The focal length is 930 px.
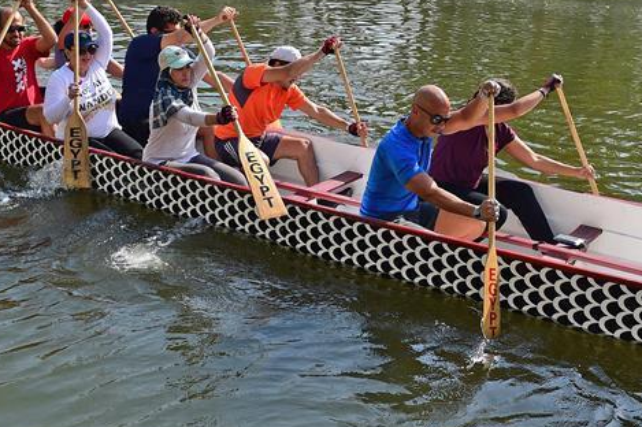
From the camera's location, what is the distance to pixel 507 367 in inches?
263

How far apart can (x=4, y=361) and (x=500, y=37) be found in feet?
50.1

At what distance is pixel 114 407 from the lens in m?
5.96

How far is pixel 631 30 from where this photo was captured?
827 inches

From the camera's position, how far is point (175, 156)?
350 inches

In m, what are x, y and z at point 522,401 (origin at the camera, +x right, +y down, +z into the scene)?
(1.34, 1.25, 6.28)

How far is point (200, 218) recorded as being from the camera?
8.75 m

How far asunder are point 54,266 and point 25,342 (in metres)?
1.35

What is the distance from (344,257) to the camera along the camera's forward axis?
7.84 m

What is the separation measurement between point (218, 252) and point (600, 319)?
332 cm

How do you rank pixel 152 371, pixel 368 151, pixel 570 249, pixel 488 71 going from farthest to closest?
pixel 488 71
pixel 368 151
pixel 570 249
pixel 152 371

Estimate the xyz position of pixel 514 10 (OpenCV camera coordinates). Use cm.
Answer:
(503, -529, 2382)

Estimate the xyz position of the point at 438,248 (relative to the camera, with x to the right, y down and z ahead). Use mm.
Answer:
(926, 271, 7316)

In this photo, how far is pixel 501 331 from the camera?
712cm

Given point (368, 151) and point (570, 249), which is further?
point (368, 151)

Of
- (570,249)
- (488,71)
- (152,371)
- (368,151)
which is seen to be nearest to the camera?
(152,371)

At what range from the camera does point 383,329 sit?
23.4ft

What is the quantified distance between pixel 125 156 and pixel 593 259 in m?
4.52

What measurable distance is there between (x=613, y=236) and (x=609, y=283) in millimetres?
1522

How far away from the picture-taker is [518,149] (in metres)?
8.10

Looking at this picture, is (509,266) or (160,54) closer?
(509,266)

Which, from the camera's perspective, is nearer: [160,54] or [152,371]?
[152,371]

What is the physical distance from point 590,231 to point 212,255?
331 centimetres
